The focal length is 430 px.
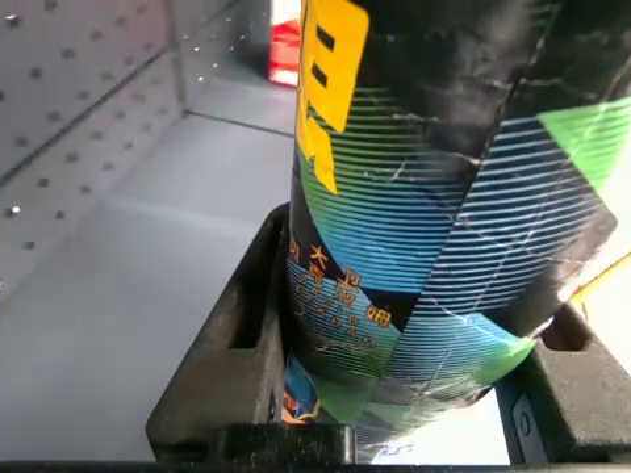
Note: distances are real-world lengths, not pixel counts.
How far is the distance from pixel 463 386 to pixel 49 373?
189 millimetres

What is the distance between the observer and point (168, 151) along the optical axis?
0.327 metres

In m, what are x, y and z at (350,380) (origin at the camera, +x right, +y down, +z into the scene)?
(0.007, 0.028, 0.083)

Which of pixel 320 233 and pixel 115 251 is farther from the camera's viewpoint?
pixel 115 251

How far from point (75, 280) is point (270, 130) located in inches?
7.50

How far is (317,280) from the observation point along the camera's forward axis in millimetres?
73

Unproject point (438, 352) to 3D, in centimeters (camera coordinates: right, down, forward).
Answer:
(2.1, 2.0, 7.2)

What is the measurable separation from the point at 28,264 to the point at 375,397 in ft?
0.736

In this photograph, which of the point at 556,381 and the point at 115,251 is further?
the point at 115,251

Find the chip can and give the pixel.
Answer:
(454, 197)

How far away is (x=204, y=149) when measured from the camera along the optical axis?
0.335 meters

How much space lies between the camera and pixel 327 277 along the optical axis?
0.070m

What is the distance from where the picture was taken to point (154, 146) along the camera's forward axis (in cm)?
33.4

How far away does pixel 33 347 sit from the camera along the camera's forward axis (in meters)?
0.203

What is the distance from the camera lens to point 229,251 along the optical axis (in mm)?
263

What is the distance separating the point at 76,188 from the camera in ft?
0.864

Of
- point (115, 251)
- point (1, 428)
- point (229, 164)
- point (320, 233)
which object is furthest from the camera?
point (229, 164)
